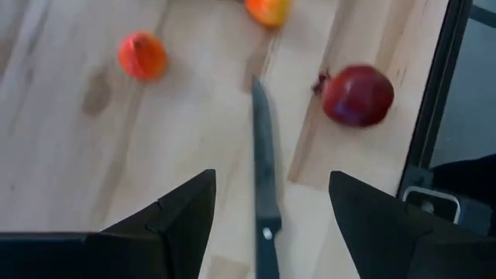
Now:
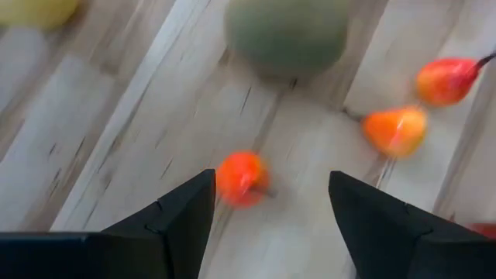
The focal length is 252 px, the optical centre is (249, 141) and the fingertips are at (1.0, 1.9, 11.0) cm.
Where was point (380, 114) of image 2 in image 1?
out of view
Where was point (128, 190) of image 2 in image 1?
[50, 83]
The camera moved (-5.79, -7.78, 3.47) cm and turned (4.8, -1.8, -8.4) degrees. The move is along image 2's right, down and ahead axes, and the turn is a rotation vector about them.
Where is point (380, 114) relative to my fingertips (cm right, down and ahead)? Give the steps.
Same point in image 1: out of view, so can't triangulate
Depth by eye ≈ 15.9 cm
Right of the camera = (x − centre x) × depth ÷ focal length = (380 − 249) × 15.9 ÷ 252 = 8.3 cm
Down from the camera = (y − centre y) × depth ÷ focal length = (114 − 141) × 15.9 ÷ 252 = -1.7 cm
Offset = (right, down, depth) − fingertips = (8.3, -1.7, 15.9) − (1.0, 1.9, 11.0) = (7.3, -3.6, 4.9) cm
Between the fingers? no
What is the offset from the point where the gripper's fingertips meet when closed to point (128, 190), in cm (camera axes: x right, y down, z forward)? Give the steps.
Same point in image 1: (50, 83)
Lens distortion: small
Without the rotation = (50, 83) rotated by (-4.8, 1.8, 8.4) degrees = (75, 79)
Parallax in y = 79 − 190 = -111 px
Pixels from centre = 79 − 141 = -62 px
Depth = (focal length × move down − pixels from centre × move ahead) ÷ parallax = (252 × (-7.78) − (-62) × 3.47) ÷ (-111) = (-1960.56 − (-215.14)) ÷ (-111) = -1745.42 ÷ (-111) = 15.7 cm
Right of the camera = (x − centre x) × depth ÷ focal length = (128 − 249) × 15.7 ÷ 252 = -7.5 cm
Down from the camera = (y − centre y) × depth ÷ focal length = (190 − 141) × 15.7 ÷ 252 = 3.1 cm
Offset = (right, down, depth) − fingertips = (-7.5, 3.1, 15.7) − (1.0, 1.9, 11.0) = (-8.5, 1.2, 4.7) cm
Between the fingers? no
